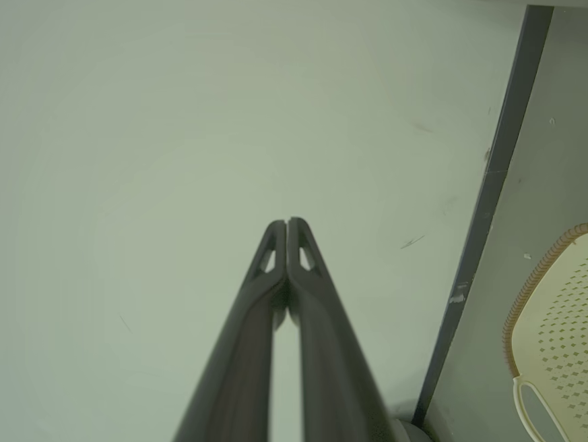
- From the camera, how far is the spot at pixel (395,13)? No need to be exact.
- 47 centimetres
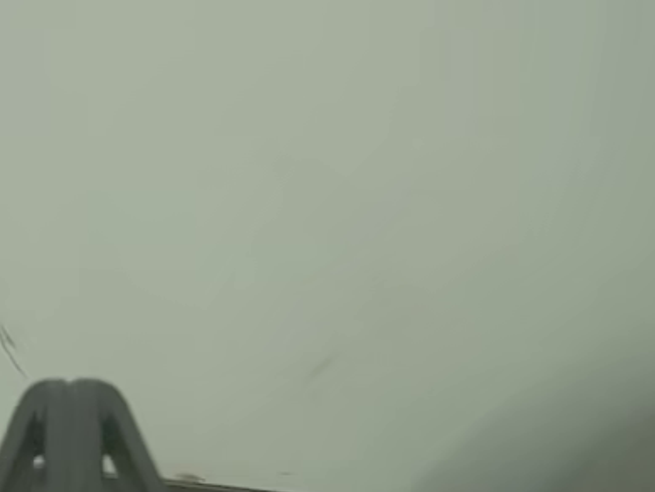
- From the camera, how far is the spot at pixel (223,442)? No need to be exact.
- 71 centimetres
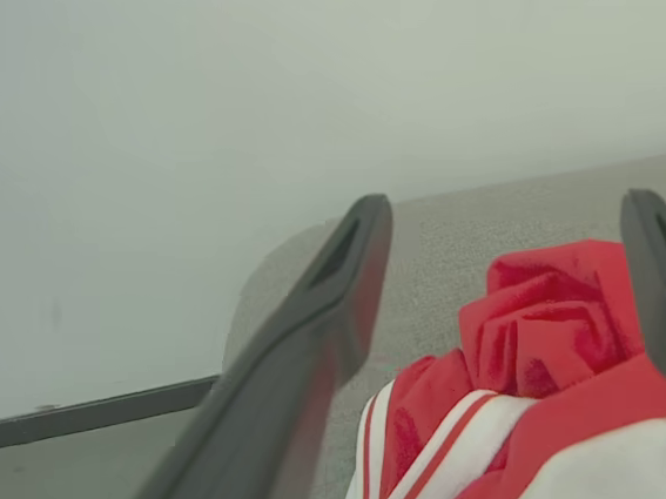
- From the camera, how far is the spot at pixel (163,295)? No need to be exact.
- 72 centimetres
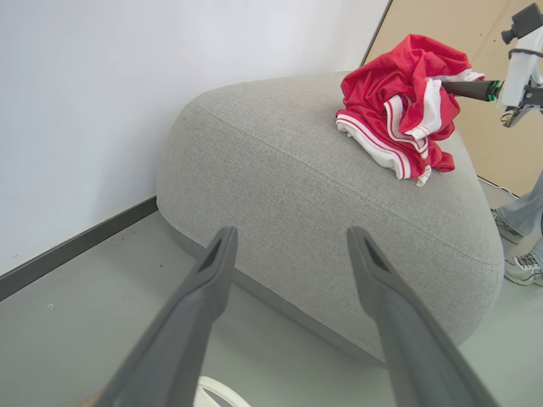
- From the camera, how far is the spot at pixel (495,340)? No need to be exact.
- 65 centimetres
